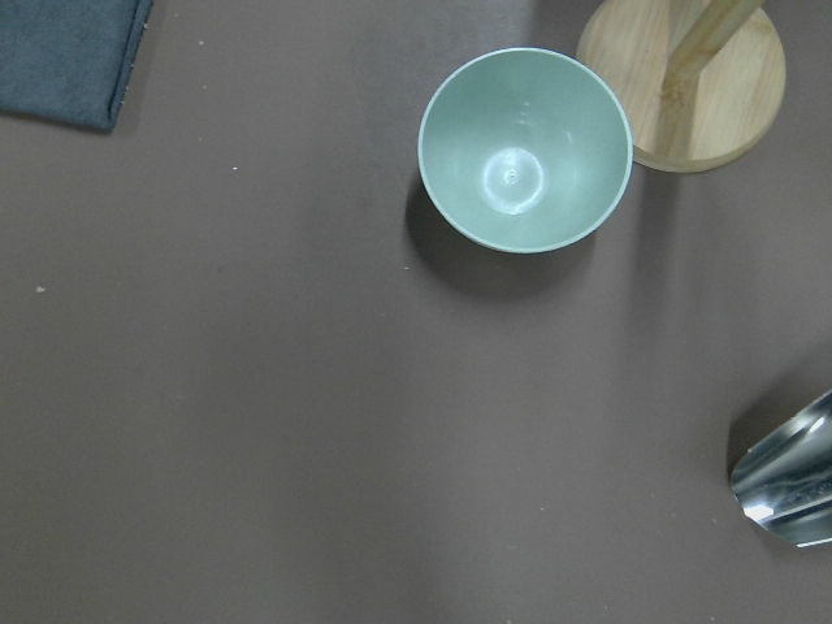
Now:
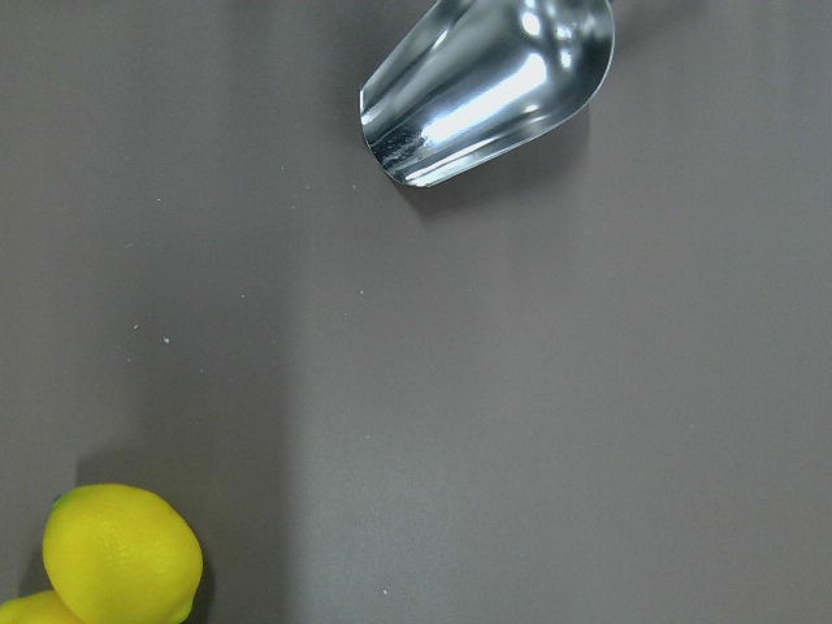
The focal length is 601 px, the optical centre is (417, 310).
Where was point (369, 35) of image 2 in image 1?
[739, 388]
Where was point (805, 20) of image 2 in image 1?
out of view
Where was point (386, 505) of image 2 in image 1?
out of view
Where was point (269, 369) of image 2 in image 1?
out of view
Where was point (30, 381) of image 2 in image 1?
out of view
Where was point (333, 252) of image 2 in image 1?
[689, 578]
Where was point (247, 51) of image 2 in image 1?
[633, 388]
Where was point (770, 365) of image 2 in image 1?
out of view
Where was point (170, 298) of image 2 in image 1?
[542, 598]
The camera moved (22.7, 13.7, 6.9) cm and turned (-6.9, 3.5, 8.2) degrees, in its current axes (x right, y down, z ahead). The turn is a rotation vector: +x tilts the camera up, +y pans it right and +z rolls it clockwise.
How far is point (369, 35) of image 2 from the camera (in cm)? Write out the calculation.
Same point in image 1: (739, 388)
Lens distortion: small
With the camera's turn undone = (739, 388) rotated by (6.9, -3.5, -8.2) degrees = (695, 272)
Parallax in x = 695 - 369 = 326 px
Pixels from centre = 695 - 417 = 278 px
Depth = (focal length · move right - pixels from centre · move ahead) / parallax = (601 · 22.7 - 278 · 6.9) / 326 = (13642.7 - 1918.2) / 326 = 11724.5 / 326 = 36.0 cm
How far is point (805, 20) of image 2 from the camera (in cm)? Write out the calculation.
Same point in image 1: out of view, so can't triangulate
Estimated depth ≈ 37.0 cm
